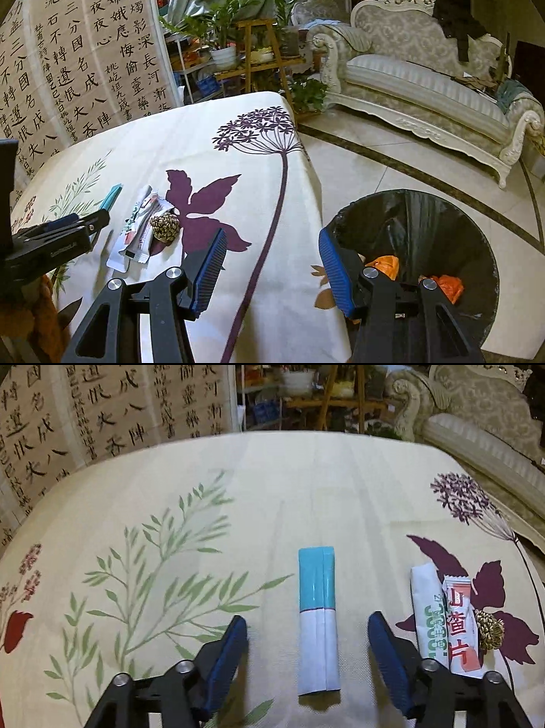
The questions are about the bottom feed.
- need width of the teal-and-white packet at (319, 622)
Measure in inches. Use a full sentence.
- The width across the teal-and-white packet at (319, 622) works out to 0.8 inches.
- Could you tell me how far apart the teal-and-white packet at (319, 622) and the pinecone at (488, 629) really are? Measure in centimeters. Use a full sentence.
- The vector from the teal-and-white packet at (319, 622) to the pinecone at (488, 629) has a length of 10.9 centimeters.
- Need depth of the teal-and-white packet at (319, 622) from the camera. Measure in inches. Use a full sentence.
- The teal-and-white packet at (319, 622) lies at roughly 4.8 inches from the camera.
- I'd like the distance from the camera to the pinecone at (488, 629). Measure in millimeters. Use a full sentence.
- The pinecone at (488, 629) appears at a camera distance of 112 millimeters.
